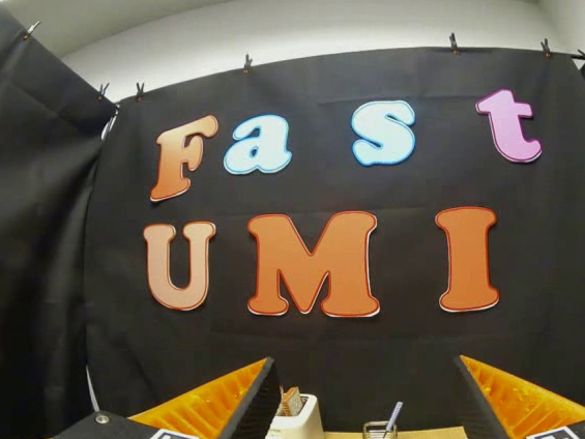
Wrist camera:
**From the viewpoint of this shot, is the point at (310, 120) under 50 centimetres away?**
no

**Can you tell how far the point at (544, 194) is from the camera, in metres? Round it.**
0.71

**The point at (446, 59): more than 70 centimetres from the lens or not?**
yes

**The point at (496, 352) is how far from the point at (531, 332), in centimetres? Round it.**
10

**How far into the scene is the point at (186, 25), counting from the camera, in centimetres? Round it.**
191

